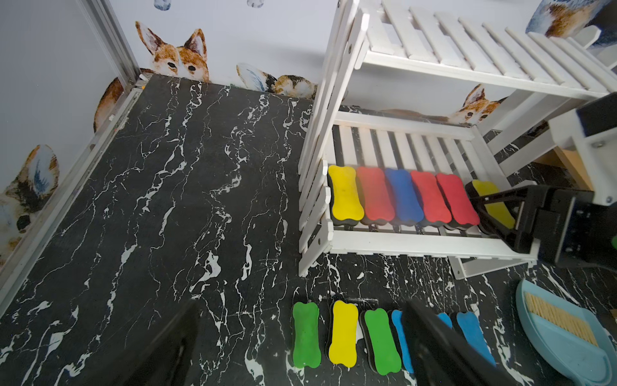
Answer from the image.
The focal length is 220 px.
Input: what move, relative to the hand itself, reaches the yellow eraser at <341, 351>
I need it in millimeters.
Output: 54mm right, 226mm down and 104mm forward
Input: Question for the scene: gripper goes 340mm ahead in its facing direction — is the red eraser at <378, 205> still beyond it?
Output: nope
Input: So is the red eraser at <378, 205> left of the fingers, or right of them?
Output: right
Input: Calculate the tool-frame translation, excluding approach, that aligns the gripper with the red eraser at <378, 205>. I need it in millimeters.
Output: 89mm right and 43mm down
